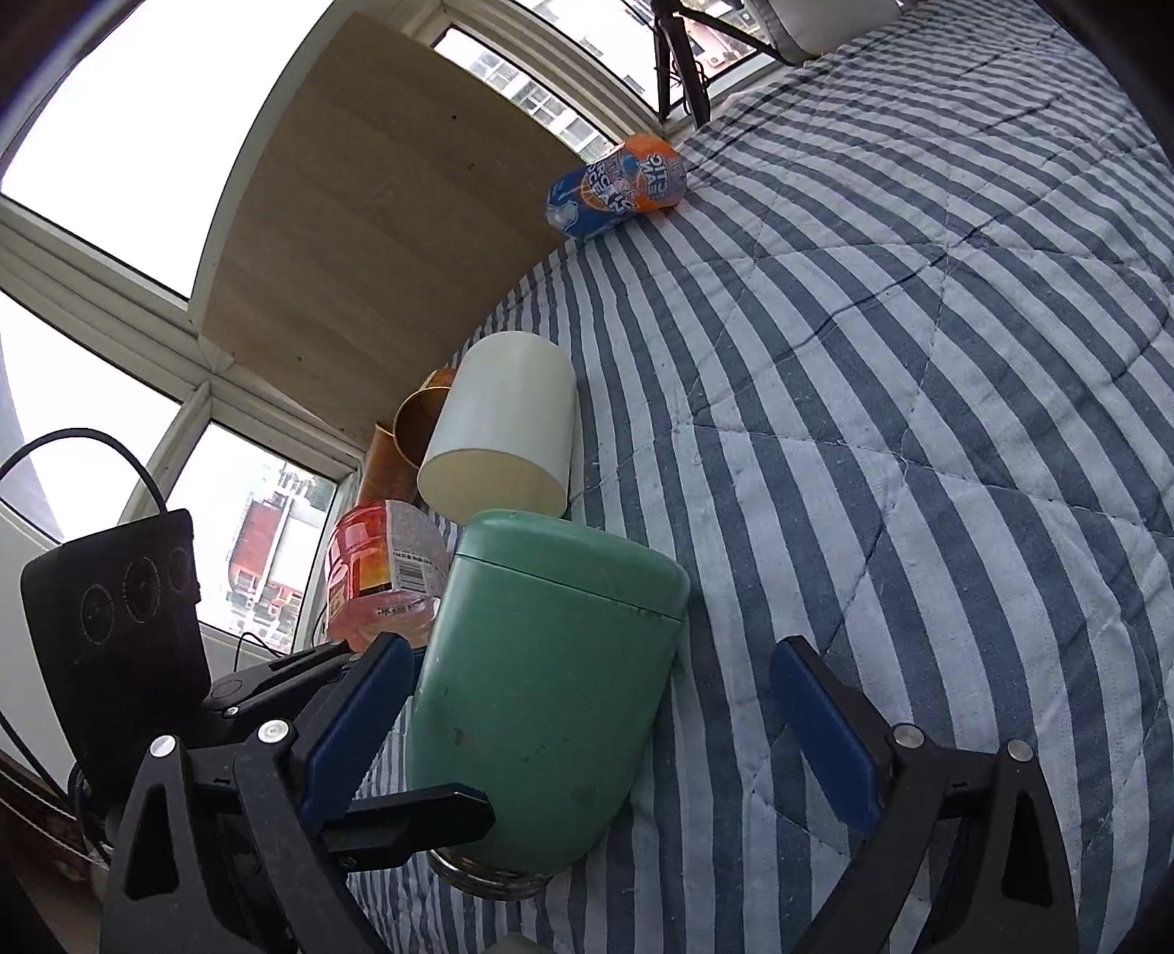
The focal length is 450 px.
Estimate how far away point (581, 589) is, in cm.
11.6
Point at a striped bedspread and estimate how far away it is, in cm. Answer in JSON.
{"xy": [878, 382], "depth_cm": 12.5}
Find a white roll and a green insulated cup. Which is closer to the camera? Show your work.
White roll: at (499, 448), depth ≈ 18.9 cm
Green insulated cup: at (556, 634), depth ≈ 11.3 cm
Depths: 11.3 < 18.9
Closer to the camera: green insulated cup
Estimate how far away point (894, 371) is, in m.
0.122
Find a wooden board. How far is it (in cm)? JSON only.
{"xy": [389, 216], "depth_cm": 40.7}
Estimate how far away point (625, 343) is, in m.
0.251
